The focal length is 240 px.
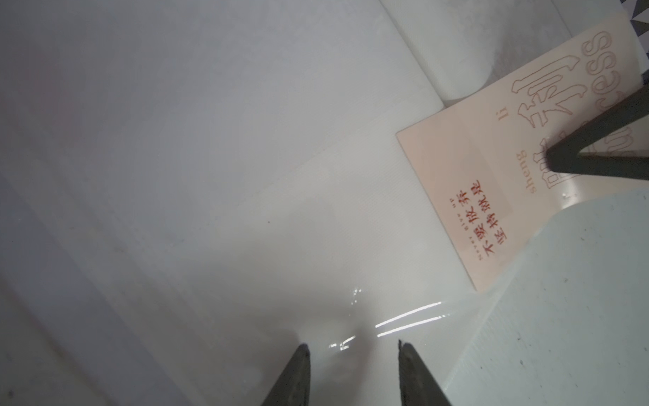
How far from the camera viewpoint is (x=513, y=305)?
15.4cm

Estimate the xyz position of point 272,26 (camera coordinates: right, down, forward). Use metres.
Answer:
(-0.028, -0.088, 0.128)

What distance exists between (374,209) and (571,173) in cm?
13.2

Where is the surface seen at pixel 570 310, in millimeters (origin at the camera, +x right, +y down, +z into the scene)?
(183, 75, 170)

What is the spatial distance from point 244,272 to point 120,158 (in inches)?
2.67

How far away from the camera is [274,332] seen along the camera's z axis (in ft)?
0.356

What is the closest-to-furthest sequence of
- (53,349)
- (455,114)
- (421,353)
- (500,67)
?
(53,349), (421,353), (455,114), (500,67)

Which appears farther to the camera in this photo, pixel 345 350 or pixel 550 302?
pixel 550 302

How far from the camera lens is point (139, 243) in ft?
0.321

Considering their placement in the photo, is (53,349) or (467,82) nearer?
(53,349)

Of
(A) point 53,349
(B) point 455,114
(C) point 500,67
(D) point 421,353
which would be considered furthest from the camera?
(C) point 500,67

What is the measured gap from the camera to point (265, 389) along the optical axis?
4.10 inches

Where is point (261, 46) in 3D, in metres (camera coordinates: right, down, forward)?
(-0.032, -0.076, 0.124)

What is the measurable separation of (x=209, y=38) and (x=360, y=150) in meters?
0.091

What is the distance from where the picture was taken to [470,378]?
137mm

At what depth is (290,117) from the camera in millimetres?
123

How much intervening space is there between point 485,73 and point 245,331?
0.224 meters

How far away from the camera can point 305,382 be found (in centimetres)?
8.4

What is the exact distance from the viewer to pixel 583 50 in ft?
0.447

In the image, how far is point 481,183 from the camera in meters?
0.149

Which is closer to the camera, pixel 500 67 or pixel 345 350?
pixel 345 350

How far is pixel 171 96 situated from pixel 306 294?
10.6 centimetres

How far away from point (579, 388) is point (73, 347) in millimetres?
291
